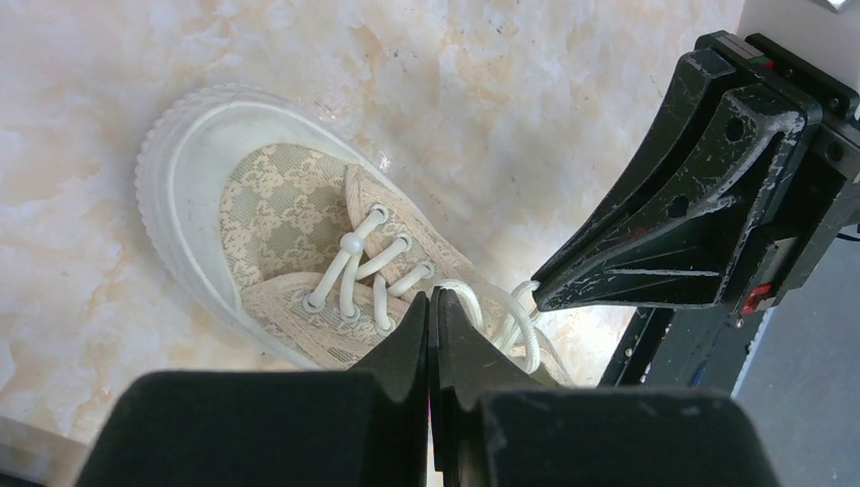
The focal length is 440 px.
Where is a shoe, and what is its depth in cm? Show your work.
Position in the image: (299, 246)
Endpoints: (286, 357), (406, 197)
Span in the image = √((406 - 286)² + (357 - 197)²) = 200 px
True span ≈ 8.7 cm
Distance from the camera = focal length × true span / span in the image = 440 × 8.7 / 200 = 19.1 cm
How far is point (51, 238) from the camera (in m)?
0.18
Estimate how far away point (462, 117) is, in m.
0.26
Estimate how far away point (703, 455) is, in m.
0.03
